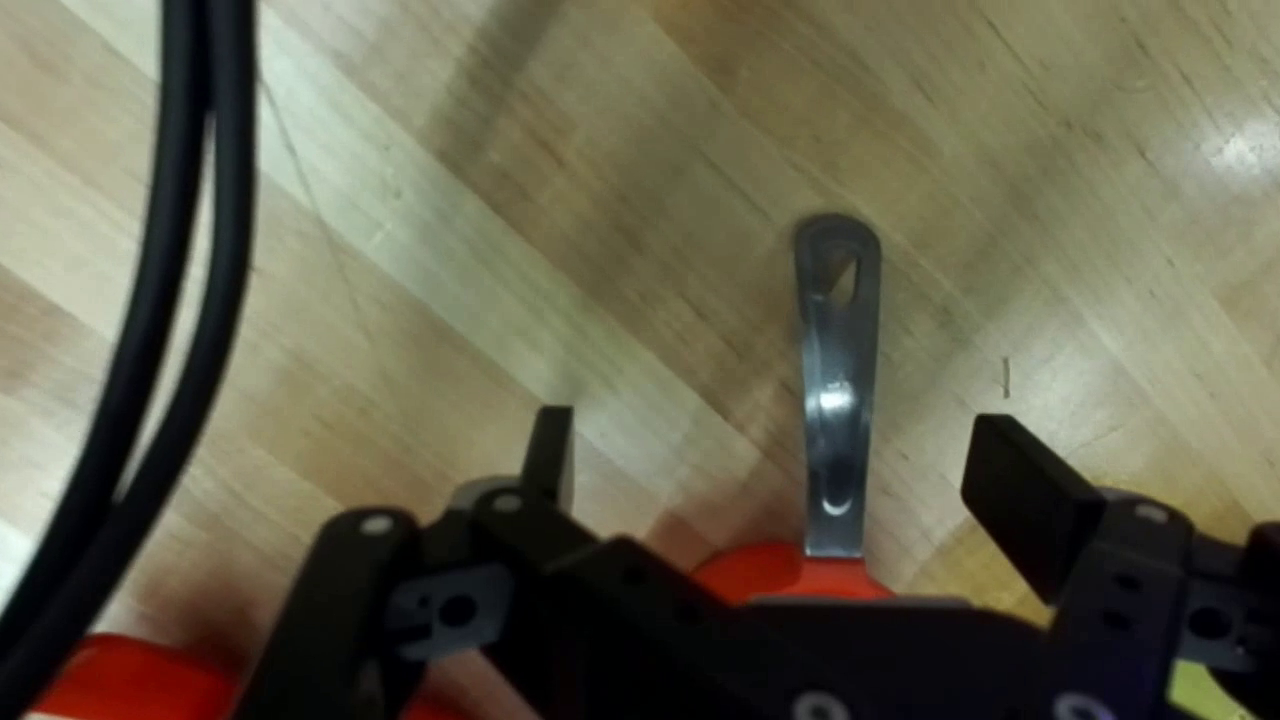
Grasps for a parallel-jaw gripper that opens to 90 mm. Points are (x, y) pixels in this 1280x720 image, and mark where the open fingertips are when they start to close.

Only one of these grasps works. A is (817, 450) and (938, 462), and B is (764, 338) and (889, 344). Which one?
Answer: B

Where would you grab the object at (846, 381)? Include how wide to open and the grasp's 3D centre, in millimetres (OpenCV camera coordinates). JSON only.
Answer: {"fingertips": [[739, 402], [890, 432]], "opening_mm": 39, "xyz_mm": [42, 14, 175]}

